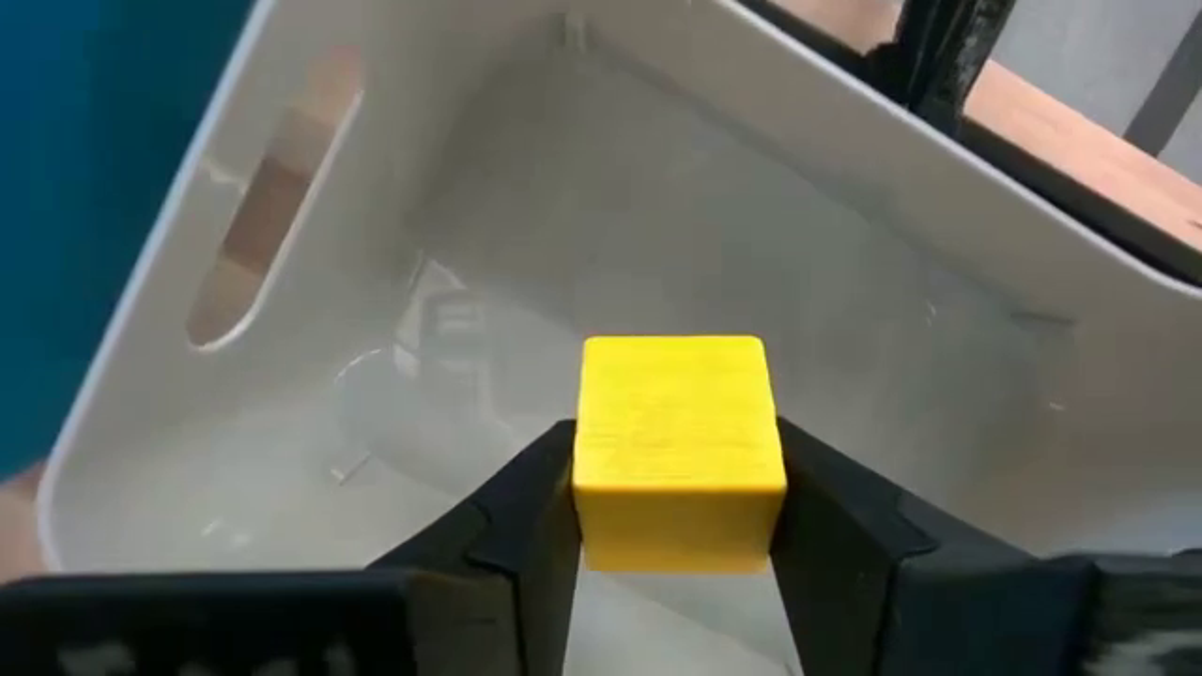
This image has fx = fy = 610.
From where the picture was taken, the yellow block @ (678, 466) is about 86 millimetres away.
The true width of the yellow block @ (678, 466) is 29 millimetres.
